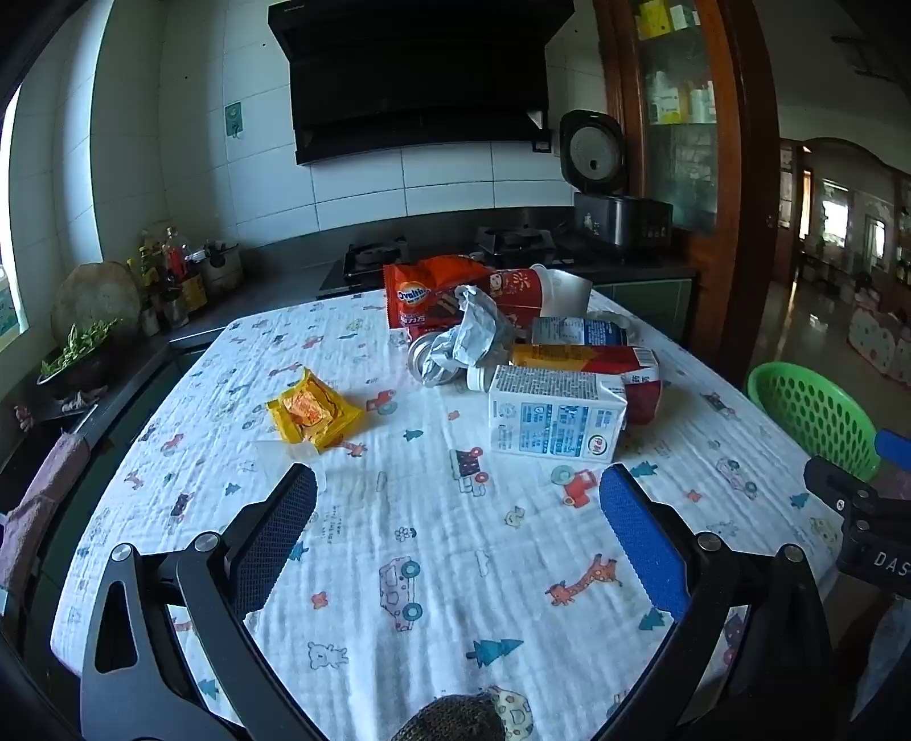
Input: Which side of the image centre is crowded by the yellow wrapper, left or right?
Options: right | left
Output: left
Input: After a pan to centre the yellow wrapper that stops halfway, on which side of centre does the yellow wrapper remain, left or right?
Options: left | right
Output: left
